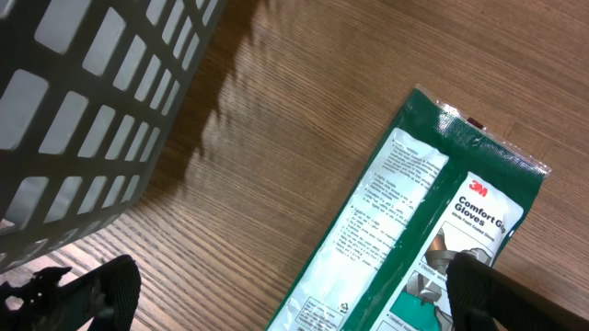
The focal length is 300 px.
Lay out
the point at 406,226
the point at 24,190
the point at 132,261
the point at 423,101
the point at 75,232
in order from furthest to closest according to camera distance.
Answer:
1. the point at 423,101
2. the point at 406,226
3. the point at 75,232
4. the point at 24,190
5. the point at 132,261

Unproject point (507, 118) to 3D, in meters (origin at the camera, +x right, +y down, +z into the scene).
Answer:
(0.190, -0.043, 0.265)

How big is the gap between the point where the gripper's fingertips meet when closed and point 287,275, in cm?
17.0

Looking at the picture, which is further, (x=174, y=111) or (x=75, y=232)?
(x=174, y=111)

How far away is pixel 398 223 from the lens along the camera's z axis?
0.243 m

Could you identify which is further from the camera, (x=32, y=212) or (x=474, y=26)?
(x=474, y=26)

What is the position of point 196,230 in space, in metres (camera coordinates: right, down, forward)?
(-0.085, 0.055, 0.256)

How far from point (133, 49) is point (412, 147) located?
0.699 ft

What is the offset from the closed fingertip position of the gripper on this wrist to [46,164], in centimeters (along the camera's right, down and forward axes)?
(-10.5, -3.5, 3.1)

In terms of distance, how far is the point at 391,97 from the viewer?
265 mm

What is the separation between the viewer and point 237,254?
0.838 feet

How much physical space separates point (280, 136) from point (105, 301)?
0.197m

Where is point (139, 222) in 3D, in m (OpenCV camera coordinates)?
(-0.135, 0.048, 0.256)

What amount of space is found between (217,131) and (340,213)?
0.414 feet

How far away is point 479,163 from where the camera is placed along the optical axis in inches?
9.96

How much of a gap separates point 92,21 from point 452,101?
0.872 feet

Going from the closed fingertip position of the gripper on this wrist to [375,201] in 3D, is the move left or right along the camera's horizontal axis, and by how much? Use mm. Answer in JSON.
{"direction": "right", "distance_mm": 66}

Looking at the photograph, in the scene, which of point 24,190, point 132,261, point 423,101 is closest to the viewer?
point 132,261

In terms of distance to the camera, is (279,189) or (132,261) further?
(279,189)

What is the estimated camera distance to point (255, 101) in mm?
263

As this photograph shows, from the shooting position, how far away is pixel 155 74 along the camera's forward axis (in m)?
0.186

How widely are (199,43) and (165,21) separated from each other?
0.064 m

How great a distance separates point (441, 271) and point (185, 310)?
0.703 ft

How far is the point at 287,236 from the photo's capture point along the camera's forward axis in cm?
25.7

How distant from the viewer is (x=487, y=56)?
269mm

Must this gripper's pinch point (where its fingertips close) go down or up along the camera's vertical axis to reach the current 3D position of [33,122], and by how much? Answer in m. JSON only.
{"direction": "up", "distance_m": 0.050}

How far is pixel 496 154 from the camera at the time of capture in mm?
258
